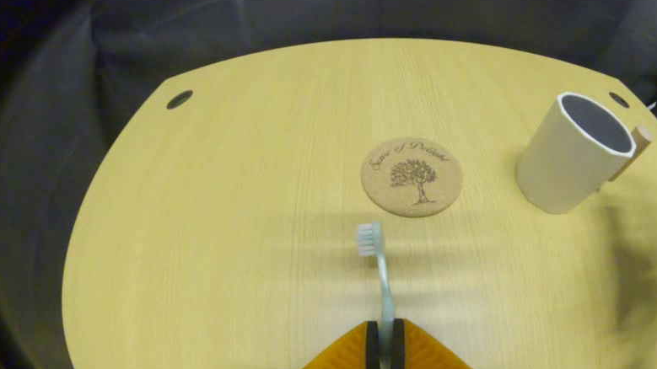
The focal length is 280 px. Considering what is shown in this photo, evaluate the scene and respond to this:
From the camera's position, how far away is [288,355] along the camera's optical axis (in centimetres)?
15.2

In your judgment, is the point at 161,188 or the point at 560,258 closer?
the point at 560,258

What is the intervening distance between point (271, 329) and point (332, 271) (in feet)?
0.227

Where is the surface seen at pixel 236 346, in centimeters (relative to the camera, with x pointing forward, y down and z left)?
(16.1, 13.2, 7.8)

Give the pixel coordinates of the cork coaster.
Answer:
[411,177]

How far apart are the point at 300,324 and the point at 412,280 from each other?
0.295 feet

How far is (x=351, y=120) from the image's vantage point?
0.283 metres

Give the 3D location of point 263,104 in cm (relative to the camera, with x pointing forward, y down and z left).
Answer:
(32.7, -11.7, 8.6)

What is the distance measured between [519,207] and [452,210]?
66 millimetres

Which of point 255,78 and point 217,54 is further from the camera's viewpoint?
point 217,54

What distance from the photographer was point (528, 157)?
7.17 inches

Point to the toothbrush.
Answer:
(387, 303)

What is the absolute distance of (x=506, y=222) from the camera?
7.37 inches

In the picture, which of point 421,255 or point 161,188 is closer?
point 421,255

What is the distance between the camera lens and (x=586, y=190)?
13.6 cm

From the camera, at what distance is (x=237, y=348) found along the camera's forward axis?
160 mm

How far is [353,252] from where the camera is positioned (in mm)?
195

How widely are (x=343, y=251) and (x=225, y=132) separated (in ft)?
0.710

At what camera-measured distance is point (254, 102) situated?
333mm
